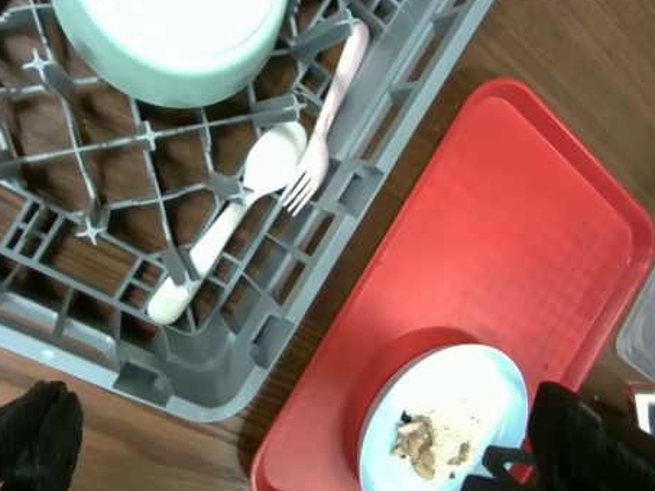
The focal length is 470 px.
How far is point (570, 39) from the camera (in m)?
0.413
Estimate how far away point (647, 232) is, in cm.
47.5
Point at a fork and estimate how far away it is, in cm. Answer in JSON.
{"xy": [327, 102], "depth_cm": 30.7}
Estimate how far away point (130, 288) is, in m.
0.314
